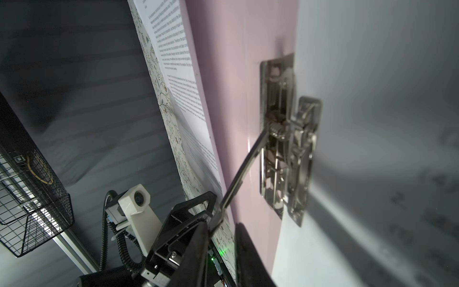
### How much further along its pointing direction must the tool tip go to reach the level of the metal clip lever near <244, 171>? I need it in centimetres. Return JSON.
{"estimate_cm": 1.2}

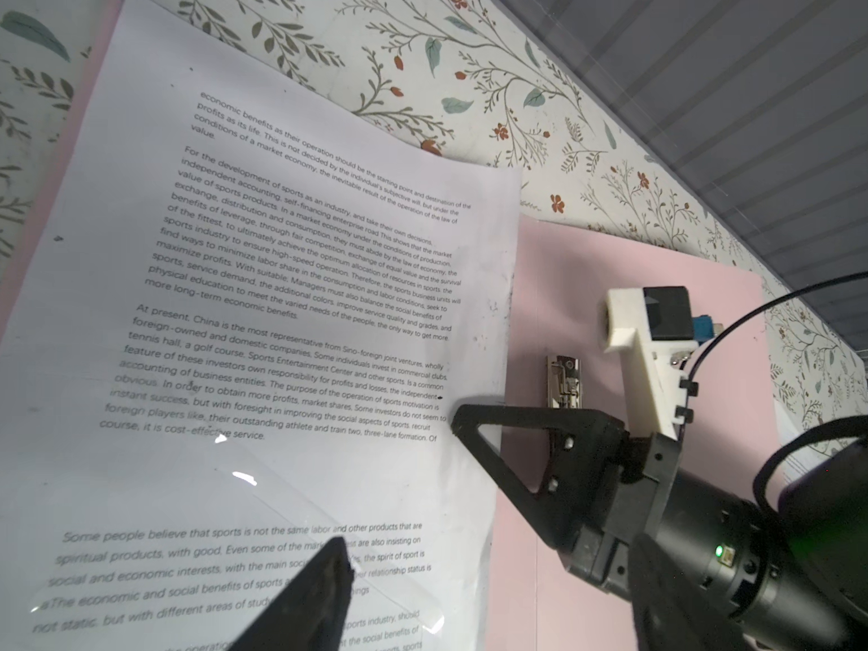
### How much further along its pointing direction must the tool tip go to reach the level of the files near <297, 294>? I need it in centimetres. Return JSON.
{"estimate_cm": 12.7}

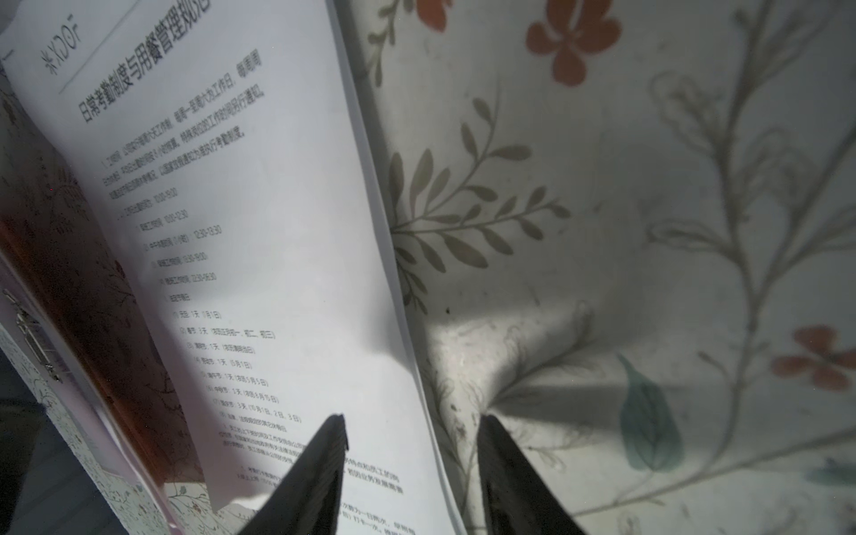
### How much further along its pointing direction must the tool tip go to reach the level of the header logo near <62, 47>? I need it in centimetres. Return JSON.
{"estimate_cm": 10.6}

